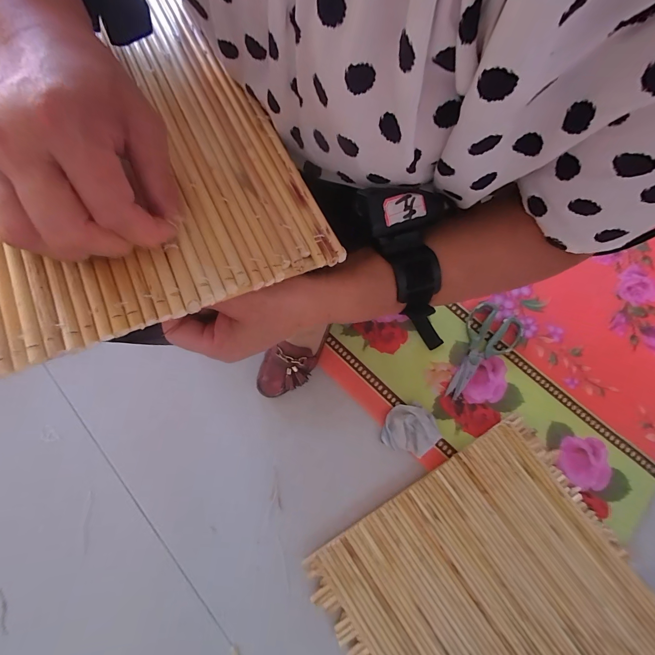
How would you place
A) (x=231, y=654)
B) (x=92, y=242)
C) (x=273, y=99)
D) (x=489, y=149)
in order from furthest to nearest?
(x=231, y=654) → (x=273, y=99) → (x=489, y=149) → (x=92, y=242)

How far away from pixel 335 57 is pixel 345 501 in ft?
1.914

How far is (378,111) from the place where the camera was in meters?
0.182

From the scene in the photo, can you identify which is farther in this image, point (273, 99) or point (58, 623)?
point (58, 623)

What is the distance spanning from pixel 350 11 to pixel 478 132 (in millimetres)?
83

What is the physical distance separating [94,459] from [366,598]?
20.42 inches

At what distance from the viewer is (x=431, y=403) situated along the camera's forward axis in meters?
0.599

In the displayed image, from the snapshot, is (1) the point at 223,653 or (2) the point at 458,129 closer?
(2) the point at 458,129

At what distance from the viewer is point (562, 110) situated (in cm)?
15.8

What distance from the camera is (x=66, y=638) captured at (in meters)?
0.516

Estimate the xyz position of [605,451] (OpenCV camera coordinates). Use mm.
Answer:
(508, 227, 586)

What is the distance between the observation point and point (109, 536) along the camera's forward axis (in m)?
0.556

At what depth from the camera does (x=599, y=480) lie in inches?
22.64

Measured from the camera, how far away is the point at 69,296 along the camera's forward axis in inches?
6.64

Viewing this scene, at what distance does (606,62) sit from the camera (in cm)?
13.3

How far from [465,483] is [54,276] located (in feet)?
2.037

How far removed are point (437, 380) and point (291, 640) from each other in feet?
1.609

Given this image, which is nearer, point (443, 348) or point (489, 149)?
point (489, 149)

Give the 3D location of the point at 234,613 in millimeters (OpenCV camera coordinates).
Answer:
(-153, 467, 524)

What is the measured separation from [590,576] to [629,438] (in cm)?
24.7

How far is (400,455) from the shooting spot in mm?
572

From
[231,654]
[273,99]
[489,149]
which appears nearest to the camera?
[489,149]

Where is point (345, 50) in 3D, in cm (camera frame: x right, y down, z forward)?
(0.9, -13.6, 15.8)
